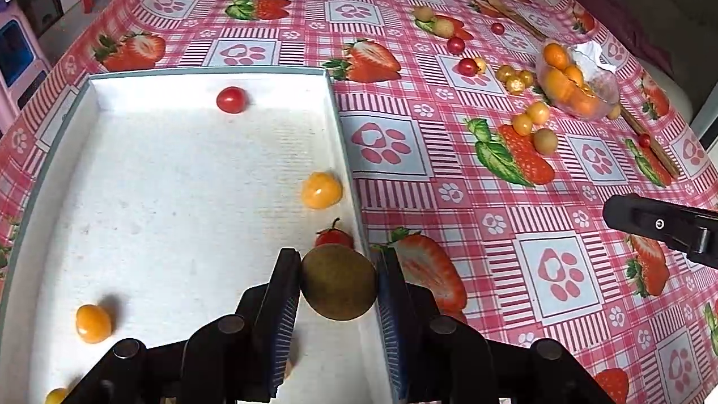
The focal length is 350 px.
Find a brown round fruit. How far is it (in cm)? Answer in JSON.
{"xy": [339, 278], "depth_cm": 10.6}
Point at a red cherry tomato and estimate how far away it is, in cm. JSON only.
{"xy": [232, 99], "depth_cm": 26.4}
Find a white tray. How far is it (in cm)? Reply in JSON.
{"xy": [166, 204], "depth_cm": 20.9}
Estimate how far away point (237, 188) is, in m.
0.227
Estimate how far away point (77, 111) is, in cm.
21.9
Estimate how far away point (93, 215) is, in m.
0.193
